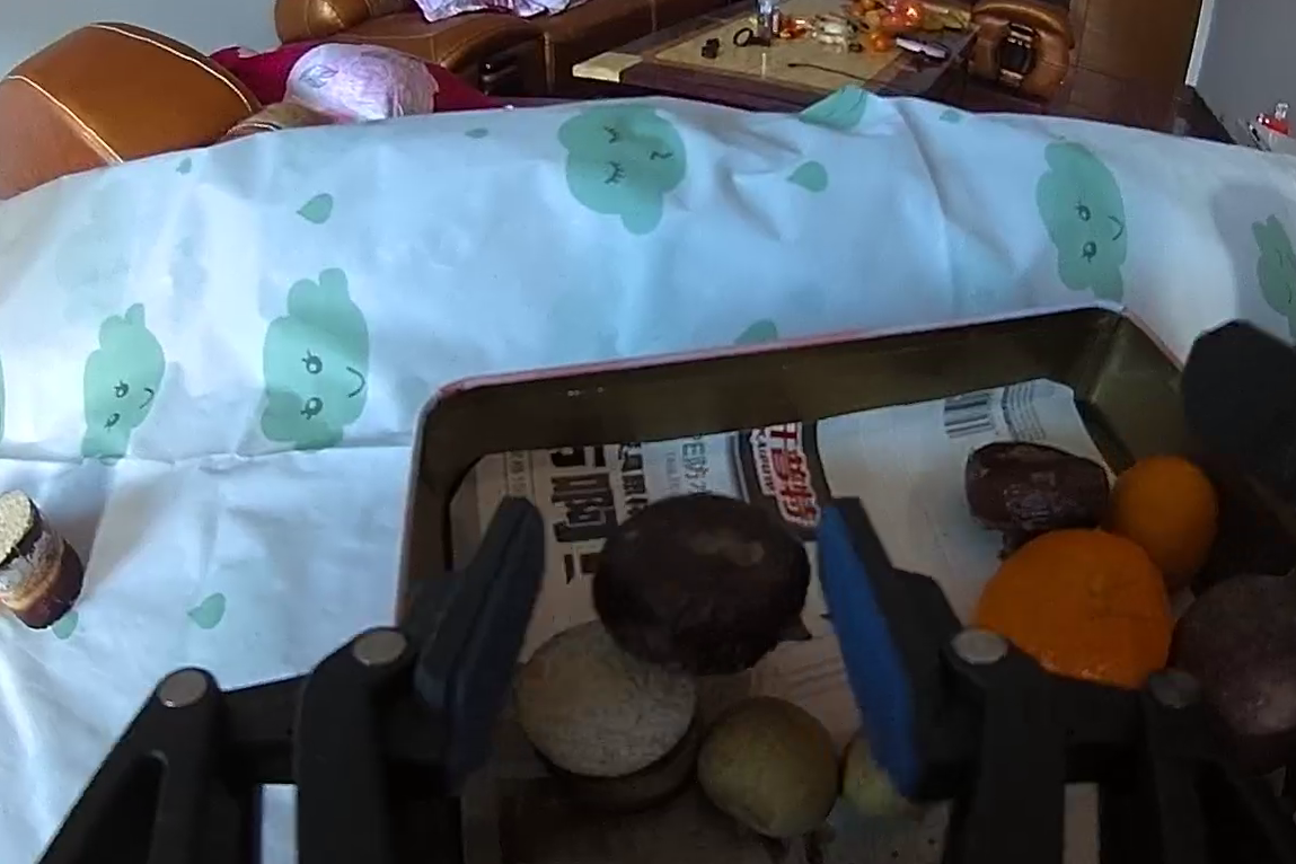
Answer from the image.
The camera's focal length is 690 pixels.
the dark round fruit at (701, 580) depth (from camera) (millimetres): 106
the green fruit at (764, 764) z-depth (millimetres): 106
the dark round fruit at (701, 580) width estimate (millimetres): 38
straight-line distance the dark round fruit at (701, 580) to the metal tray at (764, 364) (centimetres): 7.4
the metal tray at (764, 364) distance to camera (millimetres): 170
